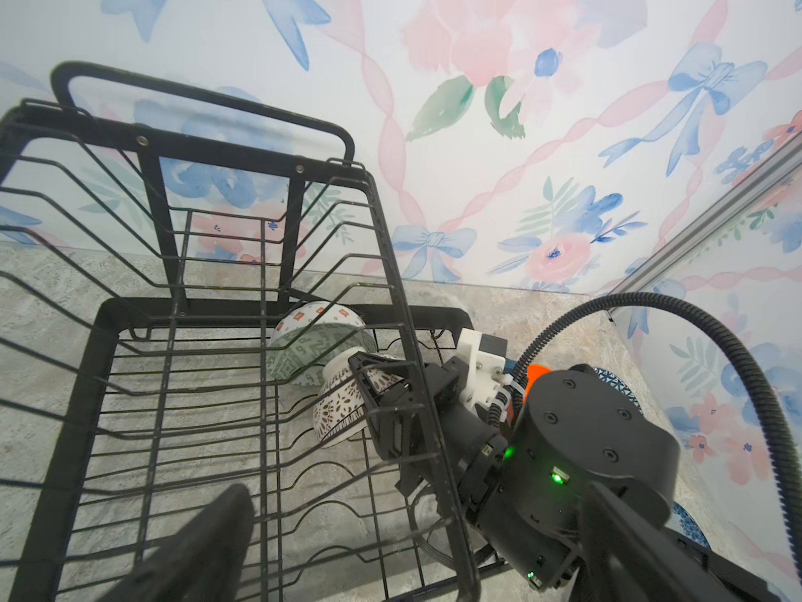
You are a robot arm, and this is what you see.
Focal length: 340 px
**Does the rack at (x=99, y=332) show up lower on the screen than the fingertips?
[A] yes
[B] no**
[B] no

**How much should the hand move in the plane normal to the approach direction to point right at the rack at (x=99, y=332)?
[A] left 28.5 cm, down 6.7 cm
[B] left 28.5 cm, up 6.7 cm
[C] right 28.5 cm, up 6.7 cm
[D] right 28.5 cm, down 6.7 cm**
[A] left 28.5 cm, down 6.7 cm

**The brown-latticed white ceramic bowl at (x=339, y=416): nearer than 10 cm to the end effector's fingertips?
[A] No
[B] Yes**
[A] No

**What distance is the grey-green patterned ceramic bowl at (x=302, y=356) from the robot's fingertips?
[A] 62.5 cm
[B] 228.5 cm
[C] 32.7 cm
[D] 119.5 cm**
[C] 32.7 cm

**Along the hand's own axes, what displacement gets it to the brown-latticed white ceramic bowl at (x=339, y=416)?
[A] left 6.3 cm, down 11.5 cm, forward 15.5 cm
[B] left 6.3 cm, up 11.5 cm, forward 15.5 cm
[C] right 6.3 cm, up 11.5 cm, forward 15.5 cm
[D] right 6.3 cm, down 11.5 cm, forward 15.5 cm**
[A] left 6.3 cm, down 11.5 cm, forward 15.5 cm

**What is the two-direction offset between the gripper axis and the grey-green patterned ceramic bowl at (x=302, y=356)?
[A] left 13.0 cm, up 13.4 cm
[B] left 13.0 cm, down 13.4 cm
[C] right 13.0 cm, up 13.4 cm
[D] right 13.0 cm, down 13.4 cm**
[B] left 13.0 cm, down 13.4 cm

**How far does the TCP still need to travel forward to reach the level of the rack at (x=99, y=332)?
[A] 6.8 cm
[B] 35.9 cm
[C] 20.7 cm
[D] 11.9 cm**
[C] 20.7 cm

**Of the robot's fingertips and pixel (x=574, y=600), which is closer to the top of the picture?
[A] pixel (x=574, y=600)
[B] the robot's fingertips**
[B] the robot's fingertips

